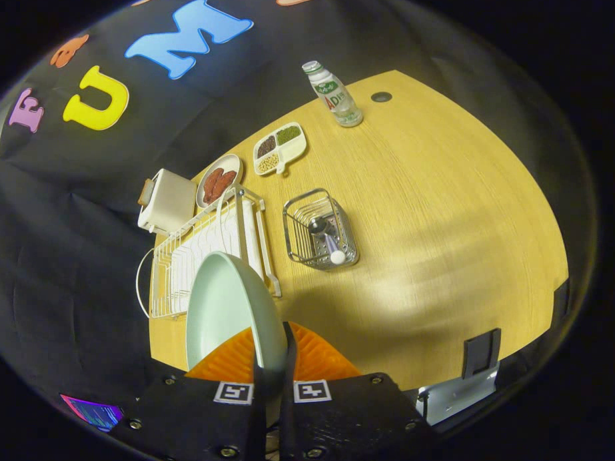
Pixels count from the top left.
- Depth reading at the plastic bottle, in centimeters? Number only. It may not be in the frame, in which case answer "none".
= 33.6
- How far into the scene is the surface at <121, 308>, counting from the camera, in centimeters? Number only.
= 70.0
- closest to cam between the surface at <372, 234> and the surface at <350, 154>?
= surface at <372, 234>
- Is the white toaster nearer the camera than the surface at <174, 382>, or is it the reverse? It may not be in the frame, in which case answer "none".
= surface at <174, 382>
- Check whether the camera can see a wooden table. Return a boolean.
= True
